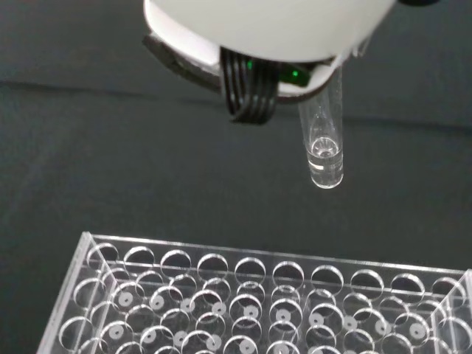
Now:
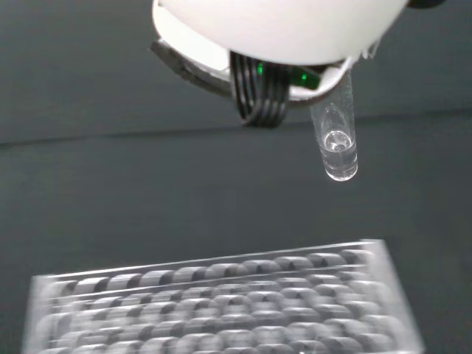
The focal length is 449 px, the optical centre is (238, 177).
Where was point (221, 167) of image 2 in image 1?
[297, 155]
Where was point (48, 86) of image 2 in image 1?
[128, 39]
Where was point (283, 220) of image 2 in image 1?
[360, 226]
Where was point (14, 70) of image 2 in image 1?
[97, 17]
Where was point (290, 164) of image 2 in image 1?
[376, 166]
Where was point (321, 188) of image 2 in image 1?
[409, 199]
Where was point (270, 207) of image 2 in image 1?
[346, 209]
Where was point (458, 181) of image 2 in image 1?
out of view
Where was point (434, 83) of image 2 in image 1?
out of view
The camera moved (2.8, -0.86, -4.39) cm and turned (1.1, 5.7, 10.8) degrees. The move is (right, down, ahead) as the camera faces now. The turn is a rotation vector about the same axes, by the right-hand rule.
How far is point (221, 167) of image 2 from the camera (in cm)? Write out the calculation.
Same point in image 1: (297, 155)
Lens distortion: small
Without the rotation = (297, 155) rotated by (-1.1, -5.7, -10.8) degrees = (248, 157)
Parallax in x = 248 − 221 = 27 px
Pixels from centre = 248 − 238 = 10 px
Depth = (focal length × move right − pixels from centre × move ahead) ÷ parallax = (449 × 2.8 − 10 × (-4.39)) ÷ 27 = (1257.2 − (-43.9)) ÷ 27 = 1301.1 ÷ 27 = 48.2 cm
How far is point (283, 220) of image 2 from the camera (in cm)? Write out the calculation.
Same point in image 1: (360, 226)
Lens distortion: small
Without the rotation = (360, 226) rotated by (-1.1, -5.7, -10.8) degrees = (321, 214)
Parallax in x = 321 − 283 = 38 px
Pixels from centre = 321 − 238 = 83 px
Depth = (focal length × move right − pixels from centre × move ahead) ÷ parallax = (449 × 2.8 − 83 × (-4.39)) ÷ 38 = (1257.2 − (-364.37)) ÷ 38 = 1621.57 ÷ 38 = 42.7 cm
